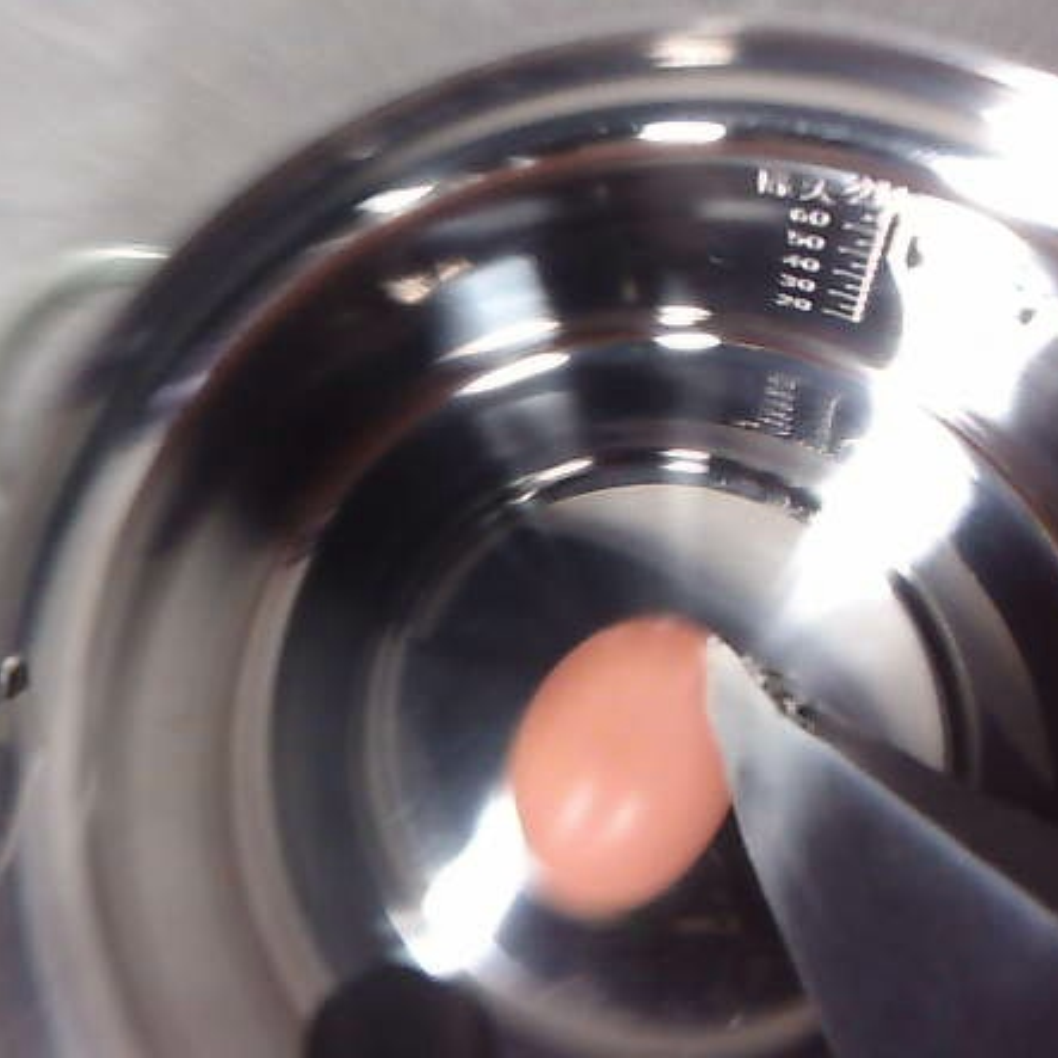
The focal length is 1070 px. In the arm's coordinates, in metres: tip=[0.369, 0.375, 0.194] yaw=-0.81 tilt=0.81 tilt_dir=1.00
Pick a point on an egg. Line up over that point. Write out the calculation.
Egg: pixel (624, 765)
Going straight down, the gripper lands at: (529, 829)
Gap right in the image ≈ 0.027 m
Gap up in the image ≈ 0.002 m
Image right, in the arm's axes = (cos(yaw), sin(yaw)) = (cos(-0.81), sin(-0.81)) = (0.689, -0.724)
Image up, in the arm's axes = (-sin(yaw), cos(yaw)) = (0.724, 0.689)
Move = gap right × image right + gap up × image up = 0.027 × (0.689, -0.724) + 0.002 × (0.724, 0.689) = (0.020, -0.018) m
Goal = tip + move = (0.369, 0.375) + (0.020, -0.018) = (0.389, 0.357) m
Distance to move = √(0.020² + (-0.018)²) = 0.027 m
Lined up to begin with (within 0.02 m)? 0.027 ≥ 0.02, so no
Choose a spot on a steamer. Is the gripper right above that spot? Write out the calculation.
Steamer: pixel (314, 626)
Going straight down, the gripper lands at: (529, 829)
Gap right in the image ≈ -0.041 m
Gap up in the image ≈ 0.039 m
Image right, in the arm's axes = (cos(yaw), sin(yaw)) = (cos(-0.81), sin(-0.81)) = (0.689, -0.724)
Image up, in the arm's axes = (-sin(yaw), cos(yaw)) = (0.724, 0.689)
Move = gap right × image right + gap up × image up = -0.041 × (0.689, -0.724) + 0.039 × (0.724, 0.689) = (0.000, 0.057) m
Goal = tip + move = (0.369, 0.375) + (0.000, 0.057) = (0.369, 0.432) m
Distance to move = √(0.000² + 0.057²) = 0.057 m
Lined up (within 0.02 m)? 0.057 ≥ 0.02, so no
